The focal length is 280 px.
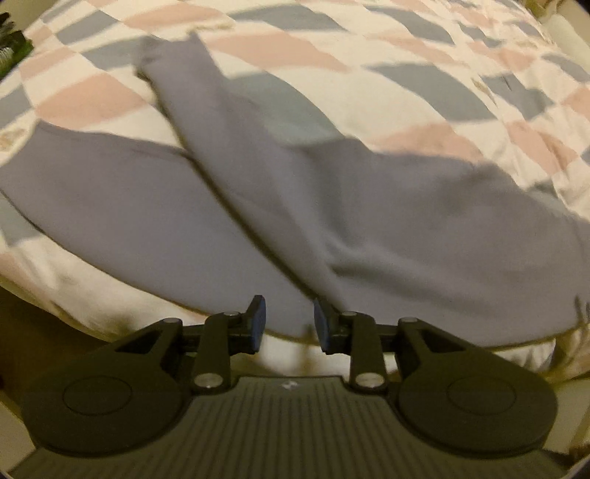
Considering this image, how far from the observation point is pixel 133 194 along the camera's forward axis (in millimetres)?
216

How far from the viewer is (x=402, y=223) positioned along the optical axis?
0.23 m

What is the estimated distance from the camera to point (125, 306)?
192 millimetres

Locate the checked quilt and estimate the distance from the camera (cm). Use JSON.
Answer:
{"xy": [424, 85], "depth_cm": 30.6}

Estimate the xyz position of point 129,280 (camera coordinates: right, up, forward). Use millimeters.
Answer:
(-129, -35, 192)

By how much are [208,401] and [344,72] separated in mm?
359

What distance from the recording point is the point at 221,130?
246 millimetres

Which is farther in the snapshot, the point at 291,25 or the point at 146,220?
the point at 291,25

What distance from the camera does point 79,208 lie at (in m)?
0.20

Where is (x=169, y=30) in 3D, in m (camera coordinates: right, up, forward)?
(-0.204, 0.343, 0.331)

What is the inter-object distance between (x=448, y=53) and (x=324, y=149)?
15.52 inches

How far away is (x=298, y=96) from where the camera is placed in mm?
273

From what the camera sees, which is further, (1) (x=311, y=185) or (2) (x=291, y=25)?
(2) (x=291, y=25)

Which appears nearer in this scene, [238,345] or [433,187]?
[238,345]

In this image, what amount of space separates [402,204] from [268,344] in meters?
0.17

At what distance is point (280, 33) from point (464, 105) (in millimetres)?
285

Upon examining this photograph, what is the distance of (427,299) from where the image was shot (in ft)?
0.71

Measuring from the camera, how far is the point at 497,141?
0.29 metres

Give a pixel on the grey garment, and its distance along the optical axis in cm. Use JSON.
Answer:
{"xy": [387, 221], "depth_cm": 23.1}
